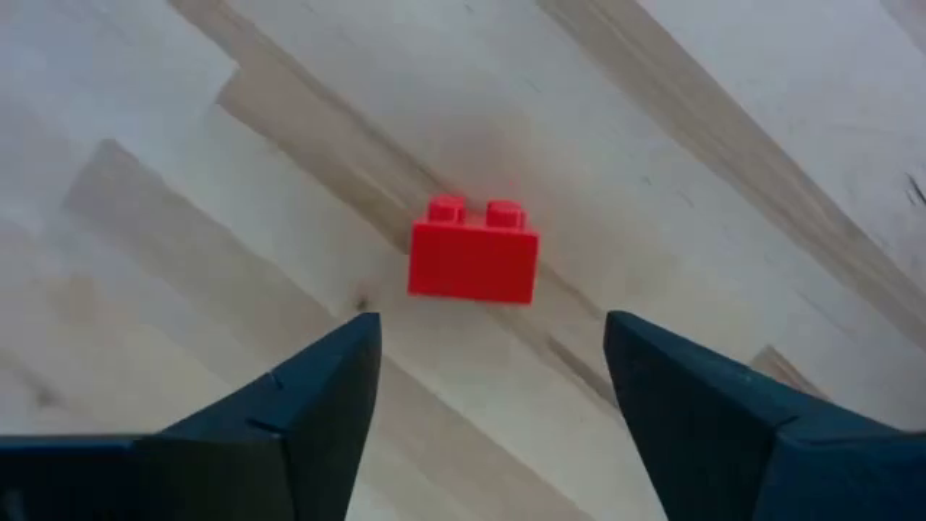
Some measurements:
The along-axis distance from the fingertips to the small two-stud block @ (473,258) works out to 1.5 centimetres.
